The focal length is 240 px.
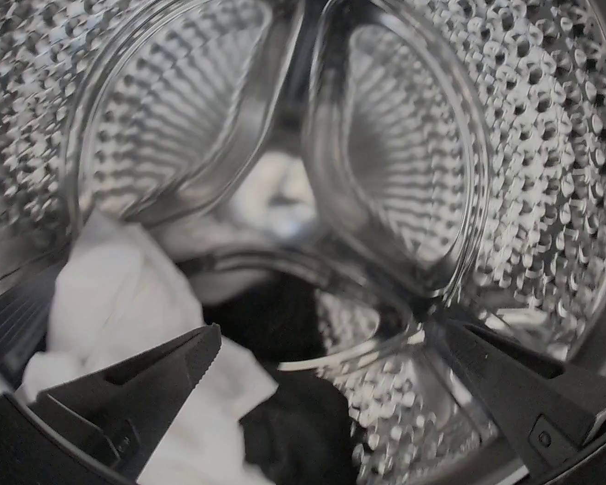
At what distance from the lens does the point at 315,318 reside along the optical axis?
0.30 meters

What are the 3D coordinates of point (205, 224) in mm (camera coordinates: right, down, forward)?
(-97, -16, 232)

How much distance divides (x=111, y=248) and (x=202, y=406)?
0.14 m

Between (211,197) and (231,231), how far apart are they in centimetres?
3.9

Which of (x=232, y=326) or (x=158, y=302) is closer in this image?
(x=158, y=302)

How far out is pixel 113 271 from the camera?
174 mm

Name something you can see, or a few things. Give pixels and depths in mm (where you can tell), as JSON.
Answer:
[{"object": "crumpled white cloth", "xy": [119, 304], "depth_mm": 168}, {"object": "shiny perforated drum", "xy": [532, 83]}, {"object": "black cloth", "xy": [302, 434]}]

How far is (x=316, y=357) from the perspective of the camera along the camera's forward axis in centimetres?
32.6

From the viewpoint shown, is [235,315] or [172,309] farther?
[235,315]

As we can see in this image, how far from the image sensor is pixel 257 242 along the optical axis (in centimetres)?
24.5

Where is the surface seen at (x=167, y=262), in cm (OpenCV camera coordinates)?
(-13.4, 2.3, 22.7)

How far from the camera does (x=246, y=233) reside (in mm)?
240

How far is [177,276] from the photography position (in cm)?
22.9

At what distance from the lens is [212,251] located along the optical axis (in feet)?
0.79

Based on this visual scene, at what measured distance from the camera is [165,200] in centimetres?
22.6

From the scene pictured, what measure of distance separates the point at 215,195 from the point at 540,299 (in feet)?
1.21

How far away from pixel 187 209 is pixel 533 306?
1.271ft
